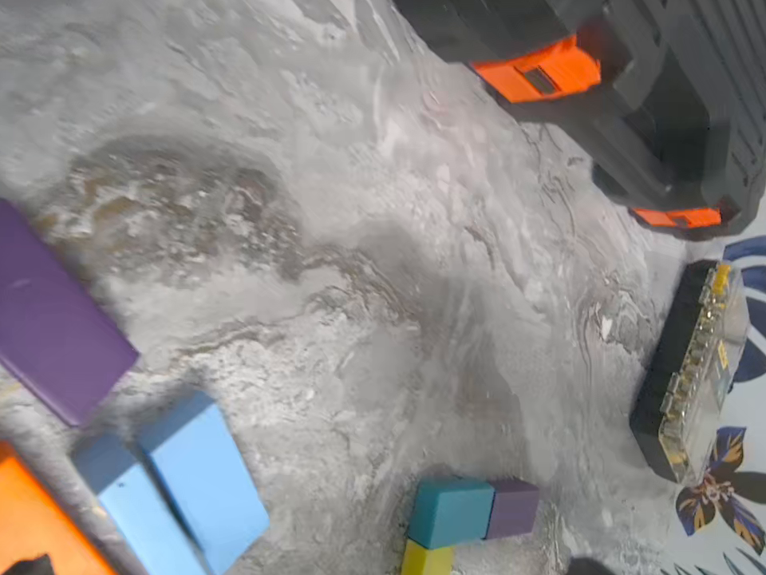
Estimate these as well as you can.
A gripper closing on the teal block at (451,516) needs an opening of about 1.4 inches.
